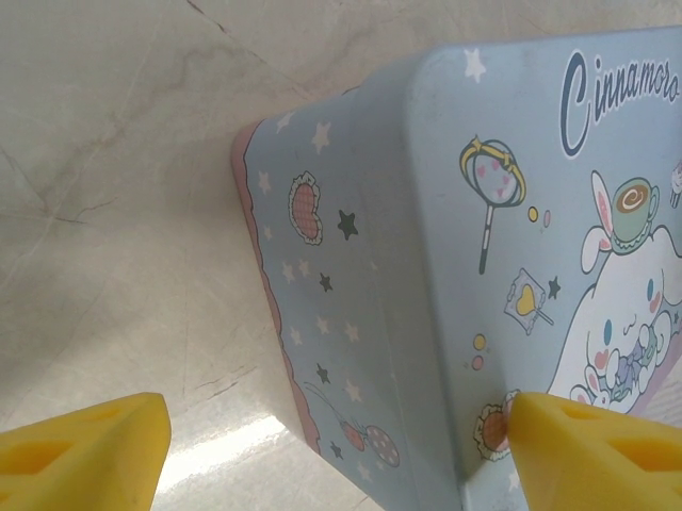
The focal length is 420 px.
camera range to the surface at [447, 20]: 17.9 cm
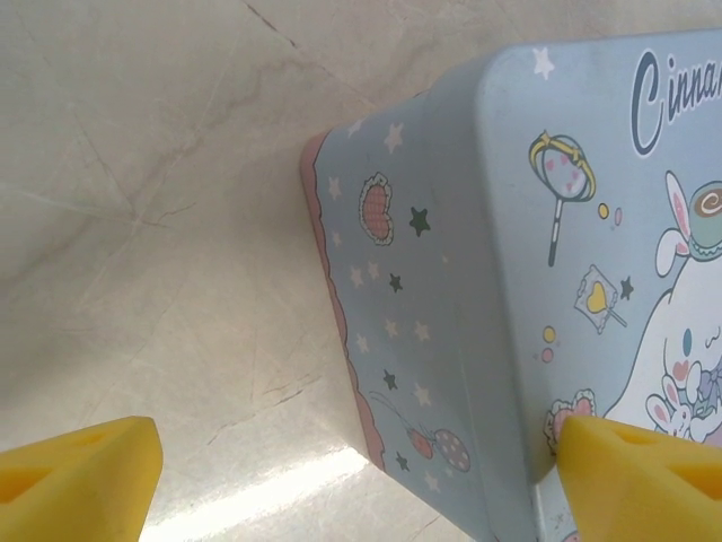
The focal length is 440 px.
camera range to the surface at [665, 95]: 10.6 cm
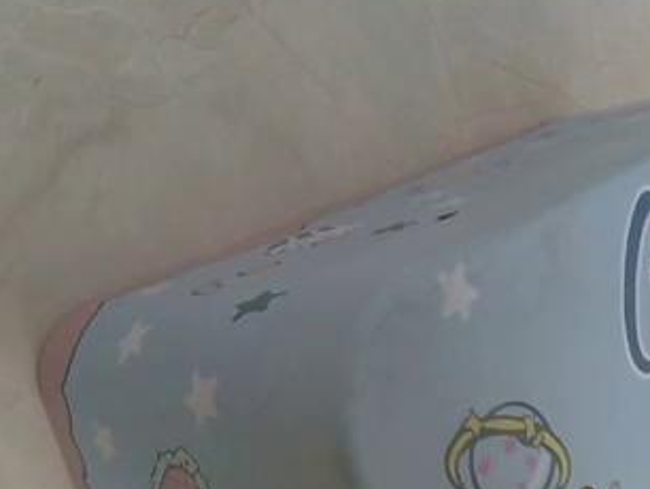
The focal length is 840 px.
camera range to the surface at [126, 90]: 14.8 cm
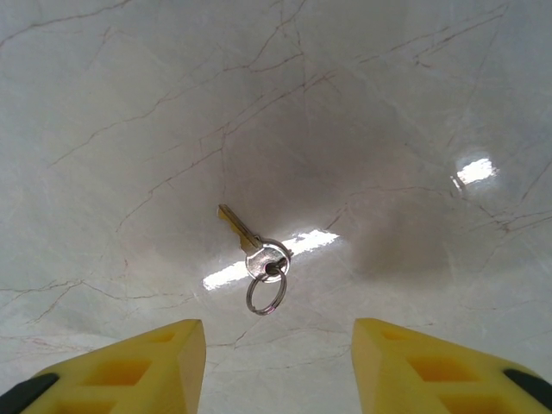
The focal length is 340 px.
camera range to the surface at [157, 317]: 13.0 cm
